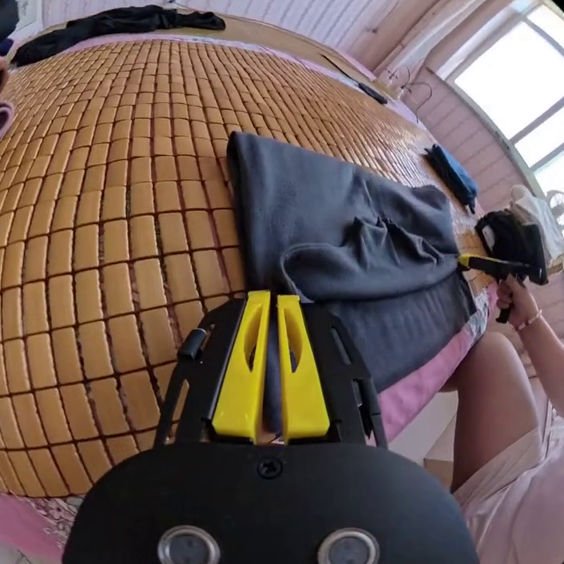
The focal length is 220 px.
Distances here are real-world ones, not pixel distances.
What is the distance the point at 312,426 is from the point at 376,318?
0.223 meters

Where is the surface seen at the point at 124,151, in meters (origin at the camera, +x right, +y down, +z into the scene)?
(-0.179, -0.152, 0.194)

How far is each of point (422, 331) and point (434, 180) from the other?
0.650 meters

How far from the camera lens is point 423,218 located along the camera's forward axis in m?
0.357

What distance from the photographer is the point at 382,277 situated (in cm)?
26.7

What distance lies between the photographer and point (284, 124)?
348mm

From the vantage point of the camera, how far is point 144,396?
0.132 meters

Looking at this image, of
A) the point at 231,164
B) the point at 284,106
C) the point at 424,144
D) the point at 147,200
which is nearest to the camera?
the point at 147,200

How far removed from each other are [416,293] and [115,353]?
0.381 meters

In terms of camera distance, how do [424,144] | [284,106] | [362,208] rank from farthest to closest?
[424,144] → [284,106] → [362,208]

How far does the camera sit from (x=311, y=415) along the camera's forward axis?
0.062m

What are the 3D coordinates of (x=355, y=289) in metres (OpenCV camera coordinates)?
(0.081, 0.008, 0.239)

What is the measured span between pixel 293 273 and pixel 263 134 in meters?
0.242

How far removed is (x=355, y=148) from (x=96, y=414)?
0.591 meters

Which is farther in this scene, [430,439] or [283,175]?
[430,439]

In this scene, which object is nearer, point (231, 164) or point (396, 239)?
point (231, 164)

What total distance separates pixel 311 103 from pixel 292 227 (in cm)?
42.6

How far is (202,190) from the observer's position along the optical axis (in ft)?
0.708

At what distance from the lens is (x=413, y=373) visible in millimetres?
262

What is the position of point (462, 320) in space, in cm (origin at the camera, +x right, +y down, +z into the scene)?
(37.7, 7.6, 37.4)

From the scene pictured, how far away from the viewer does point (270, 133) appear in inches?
12.50

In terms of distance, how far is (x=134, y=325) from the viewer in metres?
0.147

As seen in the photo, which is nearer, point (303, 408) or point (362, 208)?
point (303, 408)
